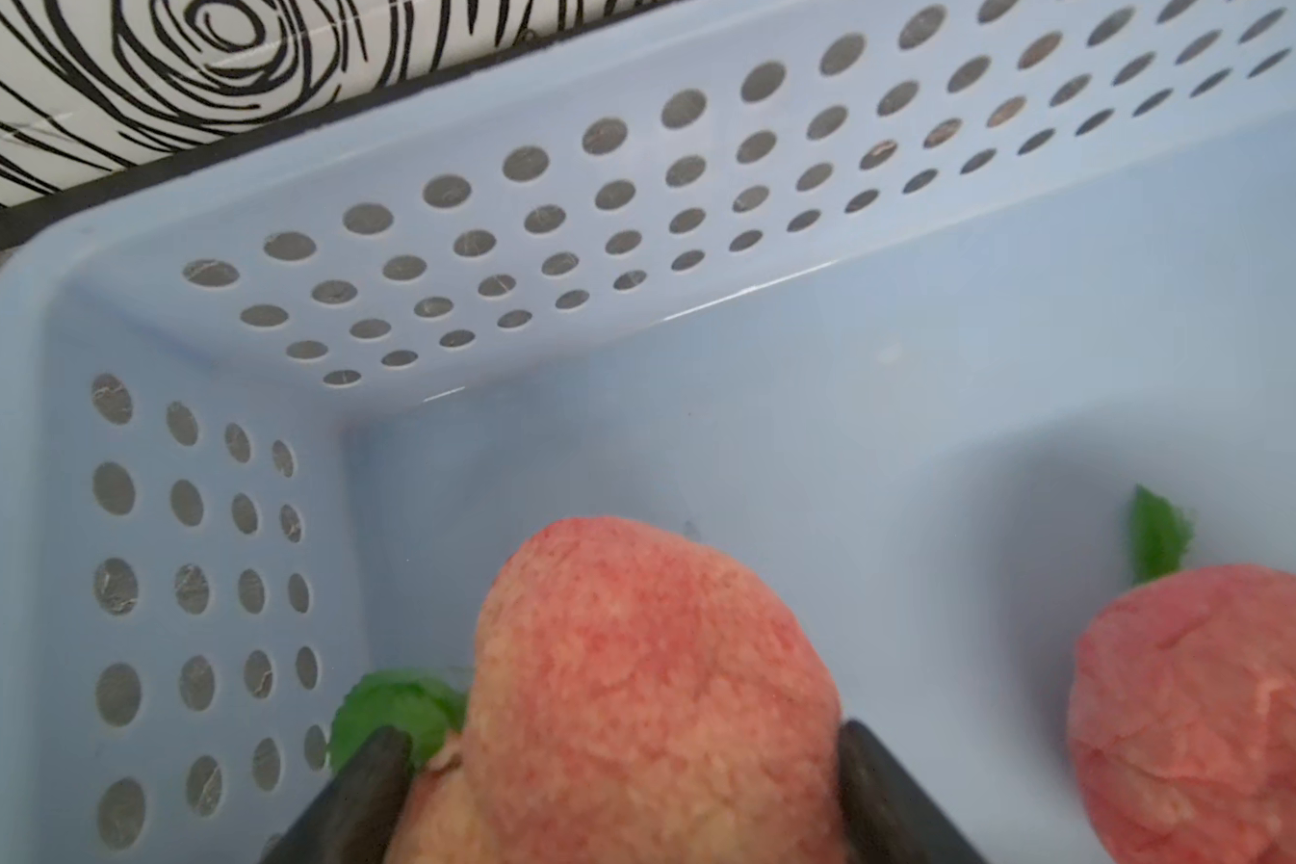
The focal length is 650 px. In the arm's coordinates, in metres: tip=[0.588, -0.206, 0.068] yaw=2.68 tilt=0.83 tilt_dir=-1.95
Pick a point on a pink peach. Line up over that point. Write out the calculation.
Pink peach: pixel (635, 623)
Spot straight below the gripper: (613, 752)
Offset right in the picture: about 0.004 m
Offset up in the picture: about 0.017 m
Picture right, in the arm's axes = (cos(yaw), sin(yaw)) = (cos(2.68), sin(2.68)) = (-0.895, 0.445)
Picture up, in the arm's axes = (-sin(yaw), cos(yaw)) = (-0.445, -0.895)
Move = offset right * picture right + offset up * picture up = 0.004 * (-0.895, 0.445) + 0.017 * (-0.445, -0.895) = (-0.011, -0.013) m
Target = tip + move = (0.588, -0.206) + (-0.011, -0.013) = (0.577, -0.219) m
Length of the move = sqrt((-0.011)^2 + (-0.013)^2) = 0.017 m
Lined up before the move (within 0.02 m)? 0.017 < 0.02, so yes
